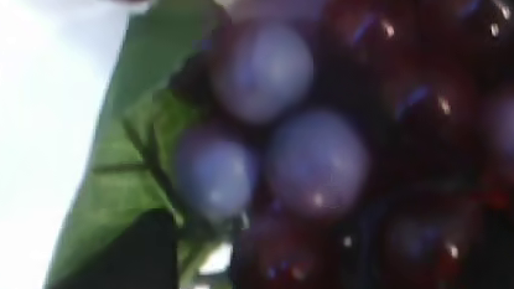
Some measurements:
The off-center distance of the green leaf seen at (144,134) from the gripper centerline is 3.2 cm to the left.
To line the gripper up with the green leaf seen at (144,134) in its own frame, it must move 2.7 cm up.
